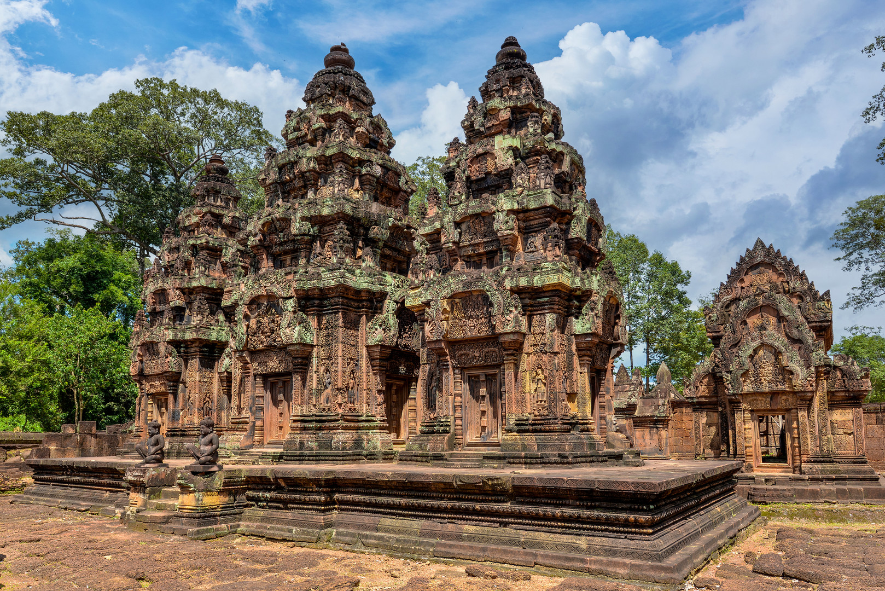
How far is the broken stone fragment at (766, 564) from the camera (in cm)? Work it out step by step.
Edge pixels: (752, 565), (784, 565)
True span ≈ 37.3 cm
Span in pixels = 784 − 752 = 32 px
Focal length ≈ 620 px
Depth = focal length × true span / span in pixels = 620 × 37.3 / 32 = 722.7 cm
